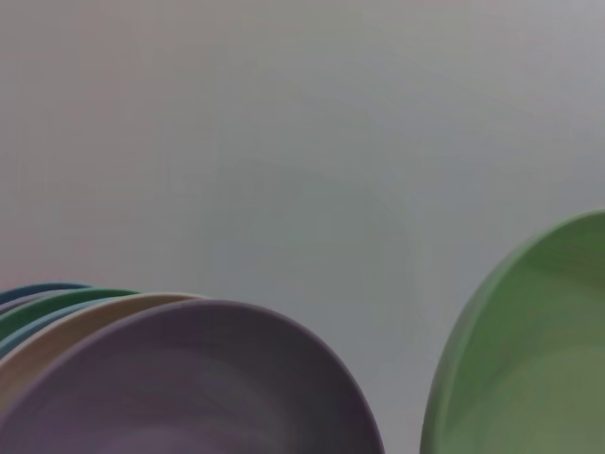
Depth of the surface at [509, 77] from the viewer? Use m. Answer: Roughly 0.511 metres
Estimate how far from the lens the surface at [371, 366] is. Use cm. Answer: Roughly 44.0 centimetres
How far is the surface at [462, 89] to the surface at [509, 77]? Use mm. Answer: Roughly 52 millimetres
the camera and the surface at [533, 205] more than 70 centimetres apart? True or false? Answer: False
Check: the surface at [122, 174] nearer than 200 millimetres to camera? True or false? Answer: False
